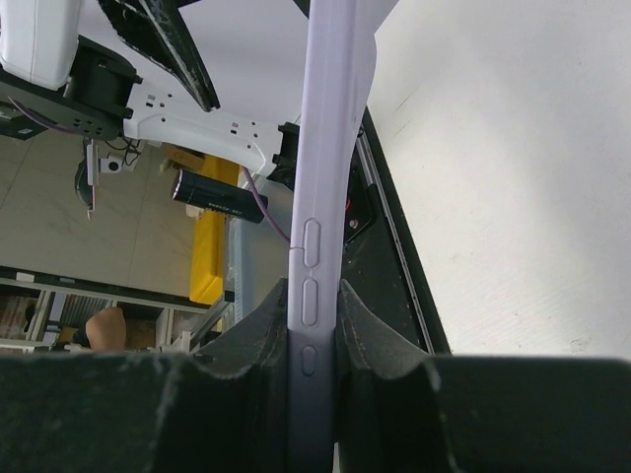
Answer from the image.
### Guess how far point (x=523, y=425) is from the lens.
I'd say 1.2 inches.

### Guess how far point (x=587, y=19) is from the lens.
I'd say 14.0 inches.

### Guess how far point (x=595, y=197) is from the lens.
I'd say 12.3 inches.

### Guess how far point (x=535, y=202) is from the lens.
I'd say 13.9 inches.

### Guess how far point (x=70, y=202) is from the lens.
I'd say 91.2 inches.

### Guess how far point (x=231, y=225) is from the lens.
I'd say 41.3 inches.

